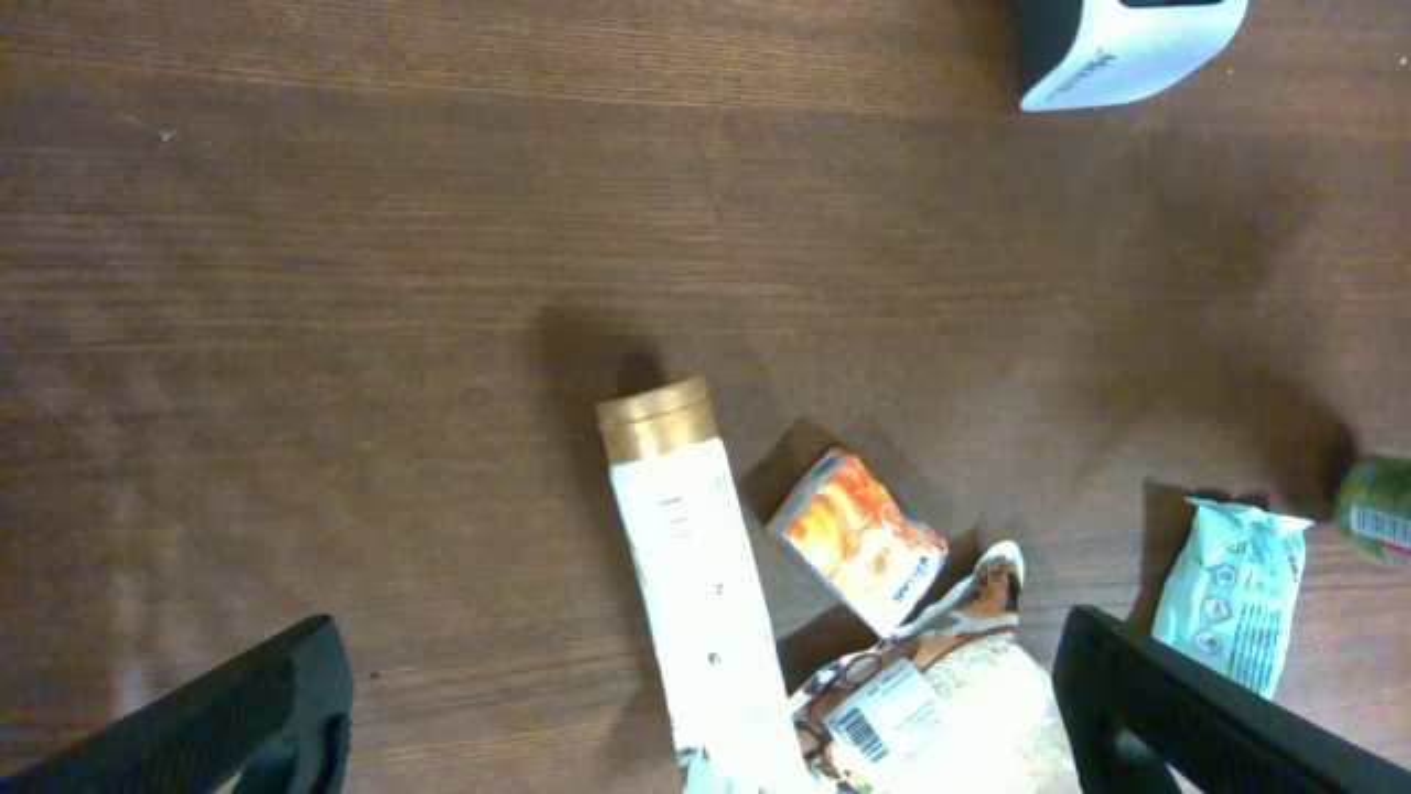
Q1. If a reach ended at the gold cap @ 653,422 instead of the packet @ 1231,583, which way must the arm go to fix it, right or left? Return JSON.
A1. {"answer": "right"}

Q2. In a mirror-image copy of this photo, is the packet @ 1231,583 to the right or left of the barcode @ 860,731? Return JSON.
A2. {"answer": "left"}

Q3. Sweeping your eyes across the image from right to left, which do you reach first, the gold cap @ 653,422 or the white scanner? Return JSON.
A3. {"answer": "the white scanner"}

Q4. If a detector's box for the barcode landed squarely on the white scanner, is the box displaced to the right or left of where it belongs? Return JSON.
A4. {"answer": "right"}

